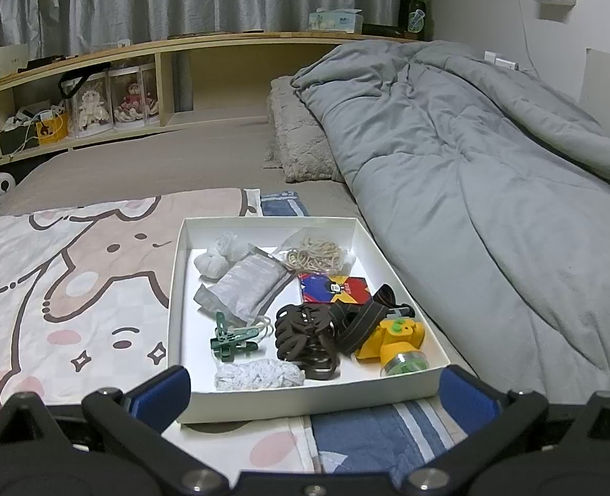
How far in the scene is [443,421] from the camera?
0.333 meters

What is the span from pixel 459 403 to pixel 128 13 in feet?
5.183

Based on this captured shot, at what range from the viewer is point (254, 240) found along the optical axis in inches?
22.82

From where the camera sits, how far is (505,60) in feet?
2.639

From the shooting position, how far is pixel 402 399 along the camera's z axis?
1.157 ft

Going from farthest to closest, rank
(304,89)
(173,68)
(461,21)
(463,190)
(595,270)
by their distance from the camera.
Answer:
1. (173,68)
2. (461,21)
3. (304,89)
4. (463,190)
5. (595,270)

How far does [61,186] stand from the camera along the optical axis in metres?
0.826

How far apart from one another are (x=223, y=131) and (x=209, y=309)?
822 millimetres

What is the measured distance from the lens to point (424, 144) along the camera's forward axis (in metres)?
0.687

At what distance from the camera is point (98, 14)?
1117mm

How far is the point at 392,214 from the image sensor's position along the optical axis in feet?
1.923

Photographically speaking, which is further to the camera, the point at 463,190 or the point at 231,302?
the point at 463,190

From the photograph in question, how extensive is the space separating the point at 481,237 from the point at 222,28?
1282 millimetres

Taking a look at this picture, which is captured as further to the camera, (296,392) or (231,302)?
(231,302)

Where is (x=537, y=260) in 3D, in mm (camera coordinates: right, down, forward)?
(242, 10, 353)

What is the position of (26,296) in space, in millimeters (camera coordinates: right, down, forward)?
(-415, 65, 465)

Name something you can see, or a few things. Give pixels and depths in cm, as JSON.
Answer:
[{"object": "white box", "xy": [310, 401], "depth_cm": 32.2}, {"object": "blue striped cloth", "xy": [357, 437], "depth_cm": 31.4}, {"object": "fuzzy grey pillow", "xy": [296, 146], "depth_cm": 87.5}, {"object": "yellow toy", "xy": [396, 339], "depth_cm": 37.2}]

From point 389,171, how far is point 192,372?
18.30 inches
